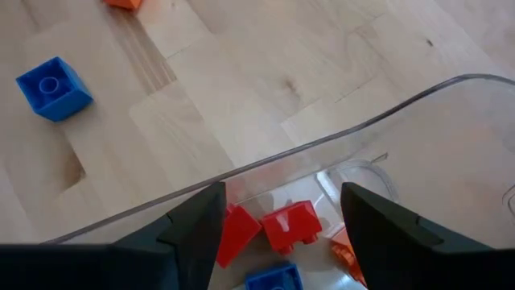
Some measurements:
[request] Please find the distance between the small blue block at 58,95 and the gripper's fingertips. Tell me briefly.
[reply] About 181mm from the small blue block at 58,95.
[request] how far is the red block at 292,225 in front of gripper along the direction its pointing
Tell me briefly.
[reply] Around 37mm to go.
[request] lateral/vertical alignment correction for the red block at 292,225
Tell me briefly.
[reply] I'd say 10mm right and 46mm down.
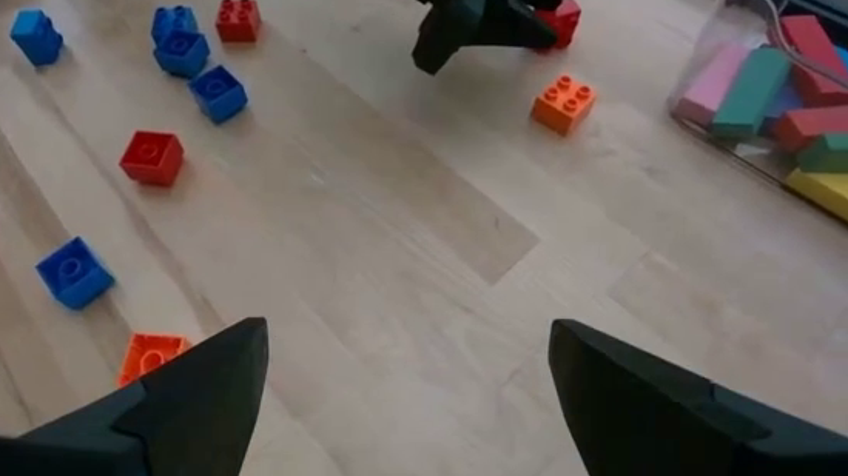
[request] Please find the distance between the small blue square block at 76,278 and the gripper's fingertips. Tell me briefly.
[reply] About 279mm from the small blue square block at 76,278.
